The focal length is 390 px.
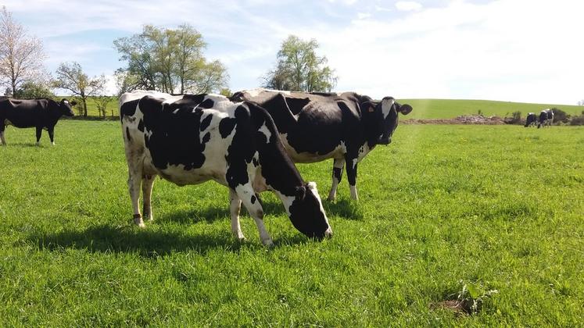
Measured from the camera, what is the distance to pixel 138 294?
4176 mm

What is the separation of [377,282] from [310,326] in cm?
114

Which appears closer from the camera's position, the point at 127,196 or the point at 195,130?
the point at 195,130

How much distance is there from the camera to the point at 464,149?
17.7 m

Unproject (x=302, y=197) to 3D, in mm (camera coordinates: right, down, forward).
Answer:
(154, 504, 5918)

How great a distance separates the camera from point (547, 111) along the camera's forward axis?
43.7m

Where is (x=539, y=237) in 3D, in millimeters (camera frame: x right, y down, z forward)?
(3711, 1106, 5848)

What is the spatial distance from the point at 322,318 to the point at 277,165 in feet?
9.01

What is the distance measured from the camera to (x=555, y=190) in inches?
354

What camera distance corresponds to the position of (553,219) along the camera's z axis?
671cm

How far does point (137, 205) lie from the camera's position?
6.95m

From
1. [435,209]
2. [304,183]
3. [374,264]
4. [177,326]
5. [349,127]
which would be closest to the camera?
[177,326]

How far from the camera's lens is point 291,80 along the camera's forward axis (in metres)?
77.1

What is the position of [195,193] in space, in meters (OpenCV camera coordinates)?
(-2.29, 0.69, 9.24)

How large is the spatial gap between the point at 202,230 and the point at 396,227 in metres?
3.21

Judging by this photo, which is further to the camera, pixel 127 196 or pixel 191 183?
pixel 127 196

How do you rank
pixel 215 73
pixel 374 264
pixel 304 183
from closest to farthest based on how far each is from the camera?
pixel 374 264 → pixel 304 183 → pixel 215 73

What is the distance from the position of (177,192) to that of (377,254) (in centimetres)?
567

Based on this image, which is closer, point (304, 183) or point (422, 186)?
point (304, 183)

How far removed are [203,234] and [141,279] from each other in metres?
1.79

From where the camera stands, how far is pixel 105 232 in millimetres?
6301

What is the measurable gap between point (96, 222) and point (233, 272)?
11.3 ft

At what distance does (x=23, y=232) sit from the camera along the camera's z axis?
6164mm
